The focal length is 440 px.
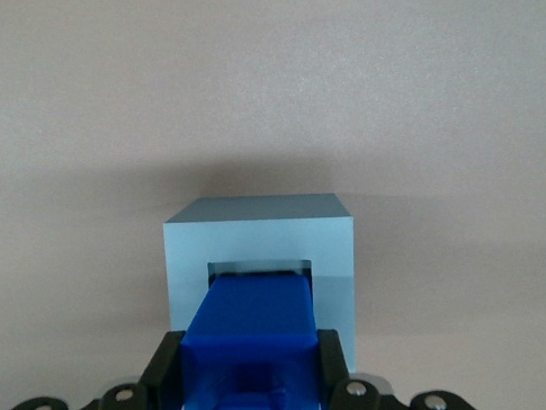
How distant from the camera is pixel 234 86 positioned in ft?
0.889

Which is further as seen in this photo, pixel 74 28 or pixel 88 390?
pixel 88 390

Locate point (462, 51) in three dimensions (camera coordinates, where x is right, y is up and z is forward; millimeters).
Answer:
(117, 96, 263)

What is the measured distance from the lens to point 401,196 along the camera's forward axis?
10.99 inches

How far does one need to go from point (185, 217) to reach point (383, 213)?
131 millimetres

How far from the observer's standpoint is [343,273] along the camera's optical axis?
0.684 ft

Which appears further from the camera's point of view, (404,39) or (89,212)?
(89,212)

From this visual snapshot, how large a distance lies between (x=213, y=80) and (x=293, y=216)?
113 mm

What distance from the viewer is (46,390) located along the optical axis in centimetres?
31.0

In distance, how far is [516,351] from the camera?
0.966 feet

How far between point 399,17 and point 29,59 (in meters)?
0.232

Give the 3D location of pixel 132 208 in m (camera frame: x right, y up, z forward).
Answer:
(-0.092, -0.002, 0.286)

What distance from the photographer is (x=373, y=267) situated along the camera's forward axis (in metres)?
0.288

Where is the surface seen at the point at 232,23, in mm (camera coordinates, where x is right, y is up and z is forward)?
(-25, 112, 264)

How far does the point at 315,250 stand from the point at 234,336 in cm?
7.3

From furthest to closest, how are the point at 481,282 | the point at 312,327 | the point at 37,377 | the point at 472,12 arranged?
the point at 37,377
the point at 481,282
the point at 472,12
the point at 312,327

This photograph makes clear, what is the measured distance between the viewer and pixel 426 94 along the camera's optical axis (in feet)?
0.879

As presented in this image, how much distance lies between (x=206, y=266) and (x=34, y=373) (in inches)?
7.44

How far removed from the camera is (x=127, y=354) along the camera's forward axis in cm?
30.4

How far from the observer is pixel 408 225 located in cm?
28.2

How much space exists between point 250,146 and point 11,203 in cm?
16.3

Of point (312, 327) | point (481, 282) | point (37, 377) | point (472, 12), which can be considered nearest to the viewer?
point (312, 327)
